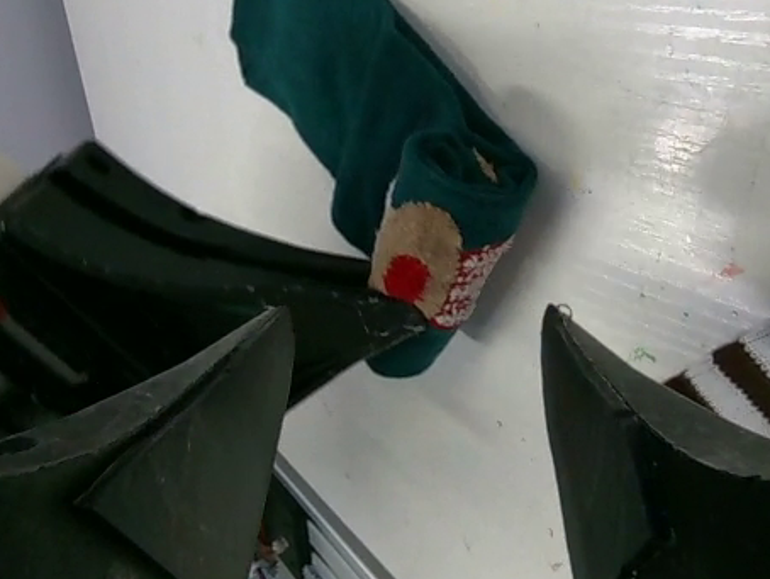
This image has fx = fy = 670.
In the gripper's forward direction, the gap from the tips to the sock at pixel (380,111) measures 9.8 cm.
To grasp the sock at pixel (380,111), the jaws have to slide left.
